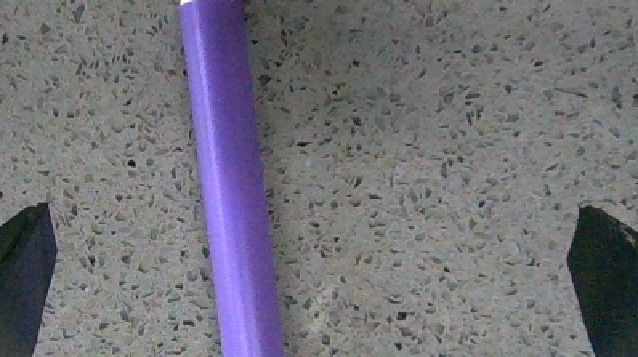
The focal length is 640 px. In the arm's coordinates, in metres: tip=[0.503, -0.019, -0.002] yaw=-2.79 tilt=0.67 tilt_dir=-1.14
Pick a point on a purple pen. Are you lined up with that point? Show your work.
Purple pen: pixel (209, 8)
Going straight down, the gripper lands at: (293, 217)
Gap right in the picture ~ -0.020 m
Gap up in the picture ~ 0.049 m
Picture right, in the arm's axes = (cos(yaw), sin(yaw)) = (cos(-2.79), sin(-2.79)) = (-0.939, -0.344)
Picture up, in the arm's axes = (-sin(yaw), cos(yaw)) = (0.344, -0.939)
Move = gap right * picture right + gap up * picture up = -0.020 * (-0.939, -0.344) + 0.049 * (0.344, -0.939) = (0.036, -0.039) m
New position = tip + move = (0.503, -0.019) + (0.036, -0.039) = (0.539, -0.058) m
Distance to move = sqrt(0.036**2 + (-0.039)**2) = 0.053 m
Lined up (within 0.02 m)? 0.053 >= 0.02, so no
